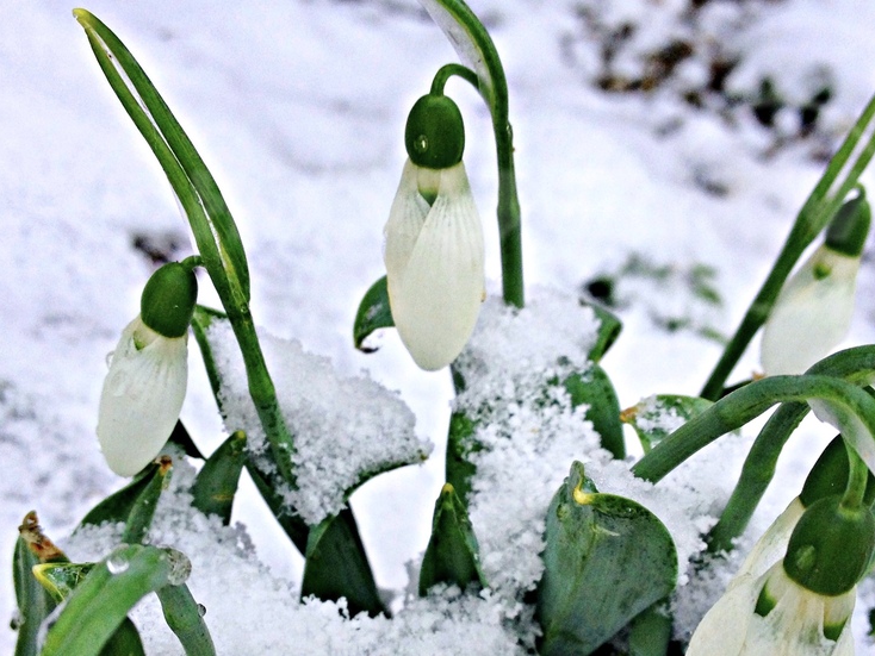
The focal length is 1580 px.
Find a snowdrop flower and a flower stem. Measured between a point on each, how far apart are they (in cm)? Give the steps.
Snowdrop flower: at (435, 238), depth ≈ 15.1 cm
Flower stem: at (812, 222), depth ≈ 17.5 cm
Offset across the image ≈ 4.0 cm
Depth offset = 17.5 − 15.1 = 2.4 cm
Total distance = √(offset across the image² + depth offset²) = √(4.0² + 2.4²) = 4.7 cm
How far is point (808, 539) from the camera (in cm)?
12.0
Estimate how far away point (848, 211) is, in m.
0.17
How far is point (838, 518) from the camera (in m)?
0.12
